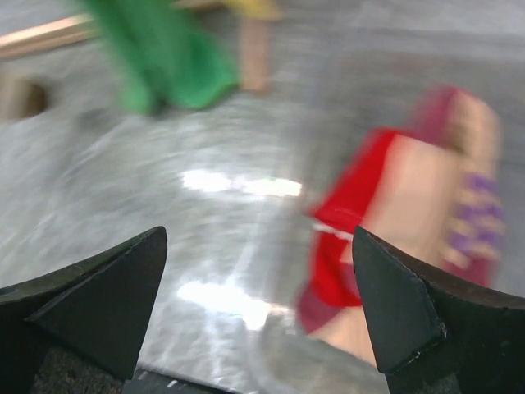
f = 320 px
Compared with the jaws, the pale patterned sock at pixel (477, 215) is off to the right.
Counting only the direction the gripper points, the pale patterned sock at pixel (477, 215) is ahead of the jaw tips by 56 mm.
